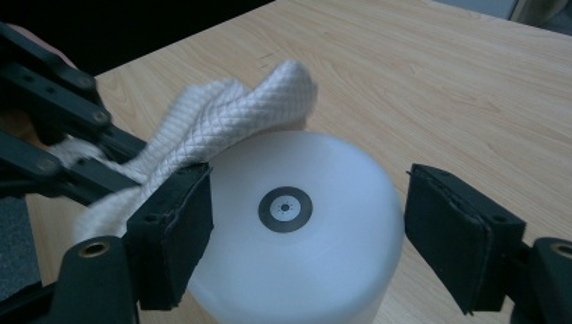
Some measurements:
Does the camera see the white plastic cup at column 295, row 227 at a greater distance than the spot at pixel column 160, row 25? no
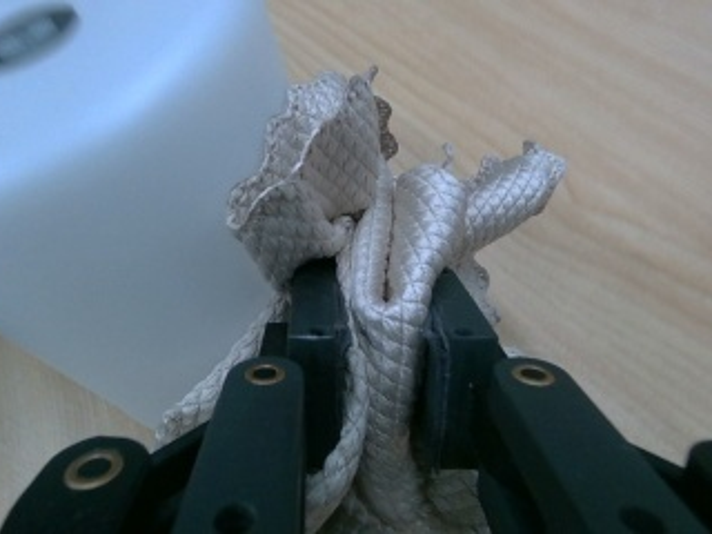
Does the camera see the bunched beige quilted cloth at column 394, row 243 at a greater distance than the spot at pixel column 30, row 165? yes
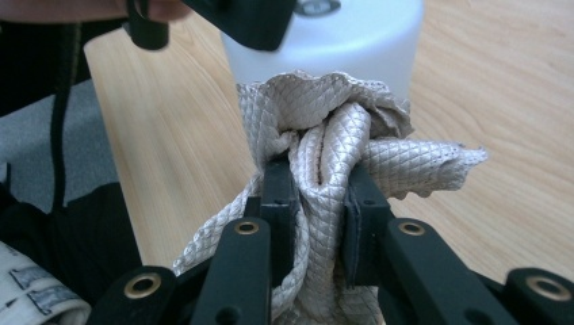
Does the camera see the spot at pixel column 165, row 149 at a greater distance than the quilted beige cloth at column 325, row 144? yes
